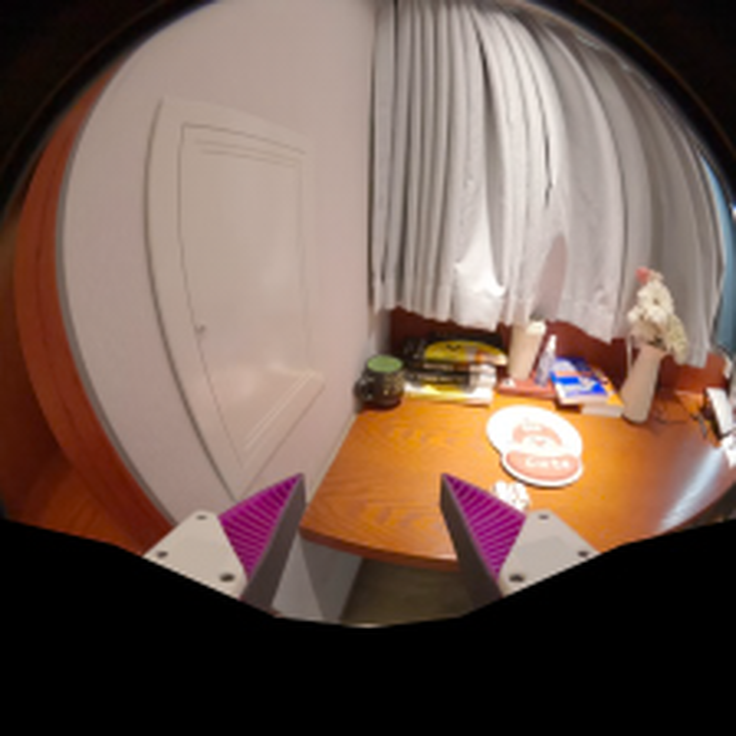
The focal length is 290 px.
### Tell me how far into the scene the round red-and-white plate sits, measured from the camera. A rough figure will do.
About 19 inches.

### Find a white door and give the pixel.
(x=248, y=280)

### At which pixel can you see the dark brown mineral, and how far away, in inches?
This photo doesn't show any dark brown mineral.

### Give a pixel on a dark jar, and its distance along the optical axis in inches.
(x=382, y=382), 24 inches

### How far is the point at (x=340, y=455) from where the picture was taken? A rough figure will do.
About 20 inches.

